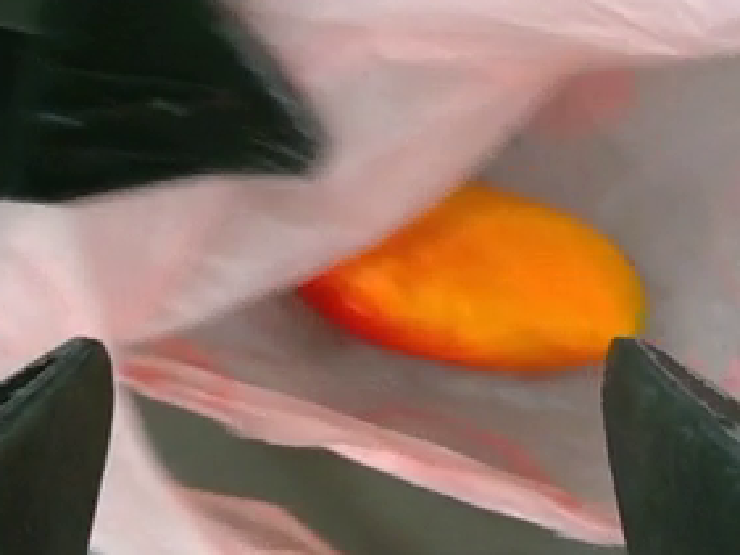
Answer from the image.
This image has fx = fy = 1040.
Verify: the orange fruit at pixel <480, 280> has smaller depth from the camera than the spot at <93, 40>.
no
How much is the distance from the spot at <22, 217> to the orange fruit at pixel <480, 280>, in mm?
approx 122 mm
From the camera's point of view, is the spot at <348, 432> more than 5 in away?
yes
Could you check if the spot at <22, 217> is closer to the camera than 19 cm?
no
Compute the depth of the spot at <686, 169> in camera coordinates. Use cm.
Approximately 33.4 cm.
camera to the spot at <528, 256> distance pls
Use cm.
29.0 cm from the camera.
